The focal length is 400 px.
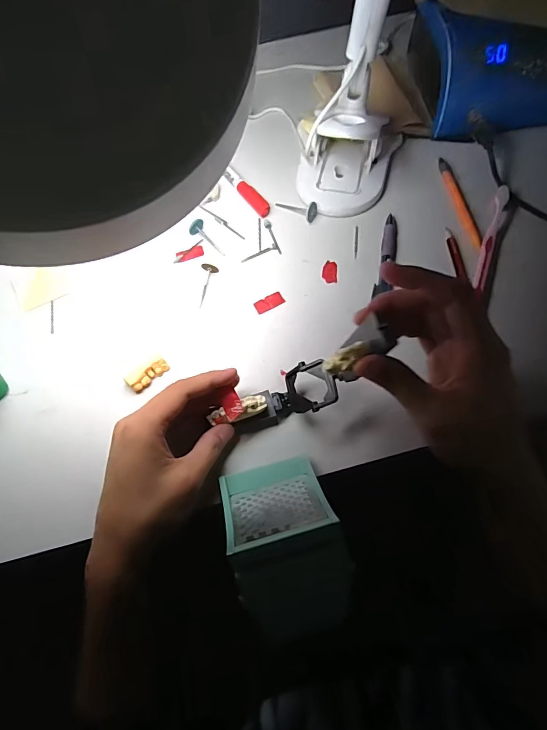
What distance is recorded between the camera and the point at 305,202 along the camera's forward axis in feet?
1.47

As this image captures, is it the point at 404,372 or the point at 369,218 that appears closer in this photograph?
the point at 404,372

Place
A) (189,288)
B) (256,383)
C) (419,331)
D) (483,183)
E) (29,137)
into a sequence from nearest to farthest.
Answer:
(29,137) < (419,331) < (256,383) < (189,288) < (483,183)

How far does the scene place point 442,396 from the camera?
0.833ft

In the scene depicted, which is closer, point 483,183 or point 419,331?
point 419,331

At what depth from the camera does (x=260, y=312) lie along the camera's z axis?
1.316 feet

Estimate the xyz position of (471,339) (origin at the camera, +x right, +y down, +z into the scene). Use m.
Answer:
(0.115, -0.014, 0.241)

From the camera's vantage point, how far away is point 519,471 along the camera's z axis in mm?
279

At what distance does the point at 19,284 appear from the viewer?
411 mm

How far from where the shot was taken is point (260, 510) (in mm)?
289

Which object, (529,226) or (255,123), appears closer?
(529,226)

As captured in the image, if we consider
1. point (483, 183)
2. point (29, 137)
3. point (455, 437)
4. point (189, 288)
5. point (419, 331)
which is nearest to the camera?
point (29, 137)

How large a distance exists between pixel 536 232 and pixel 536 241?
0.038 feet

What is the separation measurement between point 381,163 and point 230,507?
0.40m

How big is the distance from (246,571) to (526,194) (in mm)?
479

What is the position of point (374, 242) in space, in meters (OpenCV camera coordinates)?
(0.104, -0.125, 0.429)

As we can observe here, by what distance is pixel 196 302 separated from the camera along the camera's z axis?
404mm

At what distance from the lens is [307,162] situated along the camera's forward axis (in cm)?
46.8

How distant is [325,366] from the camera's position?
11.62 inches

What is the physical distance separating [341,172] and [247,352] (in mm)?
237

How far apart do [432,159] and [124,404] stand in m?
0.43

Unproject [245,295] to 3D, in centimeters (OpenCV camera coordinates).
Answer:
(-2.9, -6.9, 40.7)

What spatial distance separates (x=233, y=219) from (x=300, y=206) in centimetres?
7.5
